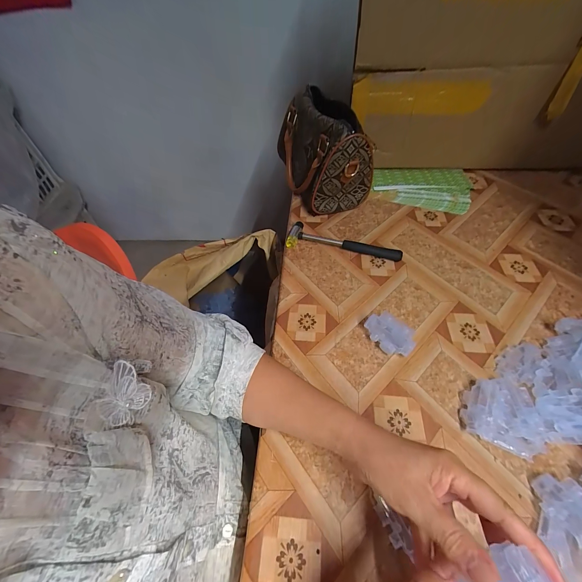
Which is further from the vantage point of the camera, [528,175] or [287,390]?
[528,175]

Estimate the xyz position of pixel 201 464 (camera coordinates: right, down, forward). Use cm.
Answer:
(-8.5, 16.5, 25.2)

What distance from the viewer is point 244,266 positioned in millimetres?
1155

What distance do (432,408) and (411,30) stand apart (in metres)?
0.694

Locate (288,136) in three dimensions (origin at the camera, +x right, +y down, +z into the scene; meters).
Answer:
(-0.005, -0.348, 0.598)

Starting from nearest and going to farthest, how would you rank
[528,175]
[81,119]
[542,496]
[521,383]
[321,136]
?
[542,496]
[521,383]
[321,136]
[528,175]
[81,119]

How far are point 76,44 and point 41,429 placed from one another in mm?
1124

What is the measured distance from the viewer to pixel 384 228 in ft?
1.769

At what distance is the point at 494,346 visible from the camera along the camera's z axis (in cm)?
37.8

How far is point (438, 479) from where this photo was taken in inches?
8.09

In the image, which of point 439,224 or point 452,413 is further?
point 439,224

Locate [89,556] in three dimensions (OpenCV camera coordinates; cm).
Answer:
(-12.1, 15.9, 16.0)

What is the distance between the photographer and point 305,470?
296 millimetres

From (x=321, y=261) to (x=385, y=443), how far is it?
0.319 m

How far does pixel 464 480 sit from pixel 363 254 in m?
0.363

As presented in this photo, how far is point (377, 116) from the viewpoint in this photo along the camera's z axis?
2.034ft

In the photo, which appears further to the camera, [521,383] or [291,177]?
[291,177]

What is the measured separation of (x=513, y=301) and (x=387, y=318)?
223mm

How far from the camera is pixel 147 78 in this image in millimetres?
716

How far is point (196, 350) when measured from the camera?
0.285m

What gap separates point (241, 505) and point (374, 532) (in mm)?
149

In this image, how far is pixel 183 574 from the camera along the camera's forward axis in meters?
0.231

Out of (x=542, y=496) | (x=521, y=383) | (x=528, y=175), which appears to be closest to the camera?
(x=542, y=496)
